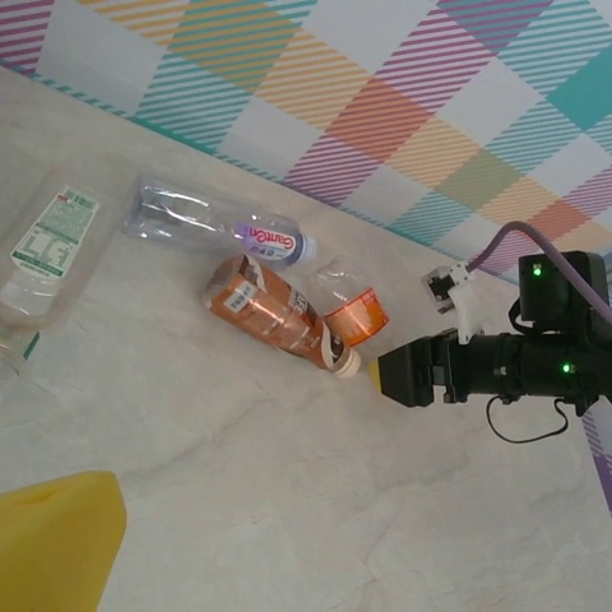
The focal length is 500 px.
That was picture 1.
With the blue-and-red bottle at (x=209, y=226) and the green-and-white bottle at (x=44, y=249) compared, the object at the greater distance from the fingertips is the blue-and-red bottle.
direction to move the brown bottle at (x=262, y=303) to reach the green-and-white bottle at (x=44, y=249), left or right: left
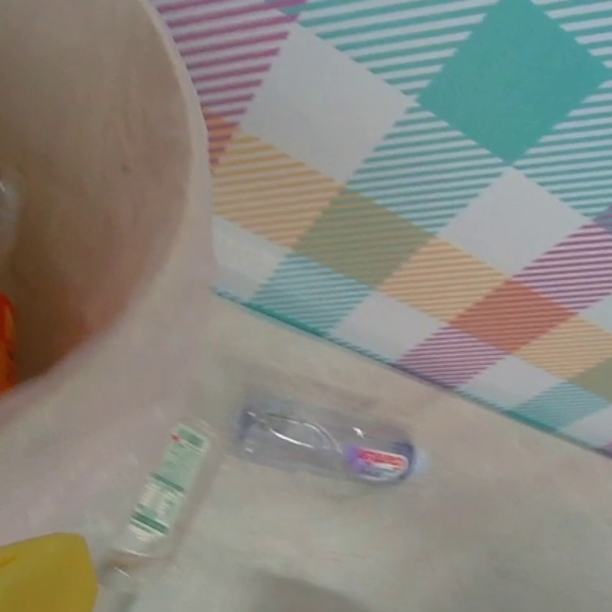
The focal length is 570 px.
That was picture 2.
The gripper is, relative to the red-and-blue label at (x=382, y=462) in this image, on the left.
